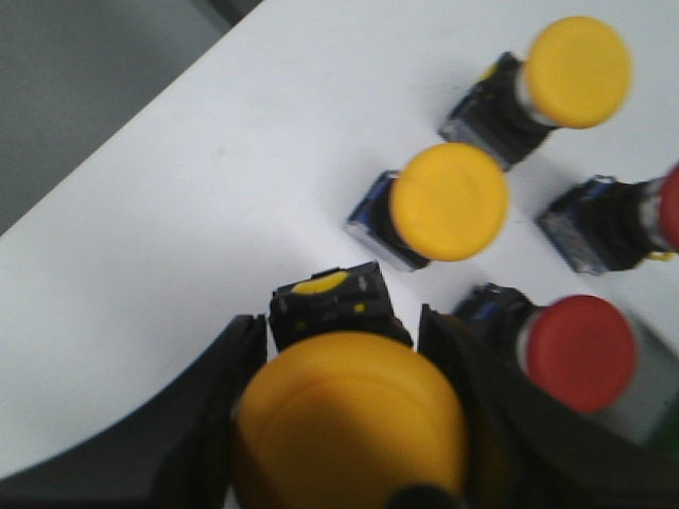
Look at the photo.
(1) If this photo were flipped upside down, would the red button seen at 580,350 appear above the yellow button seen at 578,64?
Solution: Yes
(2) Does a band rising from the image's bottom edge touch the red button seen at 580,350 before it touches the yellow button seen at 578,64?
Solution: Yes
